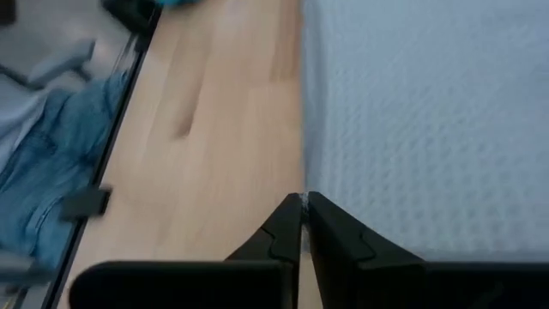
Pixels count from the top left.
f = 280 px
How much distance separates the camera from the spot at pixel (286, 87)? The spot at pixel (286, 87) lies at roughly 0.195 m from the camera.
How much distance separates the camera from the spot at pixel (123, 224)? The spot at pixel (123, 224) lies at roughly 0.209 m from the camera.
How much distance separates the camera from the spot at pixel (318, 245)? The spot at pixel (318, 245) lies at roughly 0.087 m from the camera.
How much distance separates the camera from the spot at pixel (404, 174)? The spot at pixel (404, 174) lies at roughly 0.135 m from the camera.
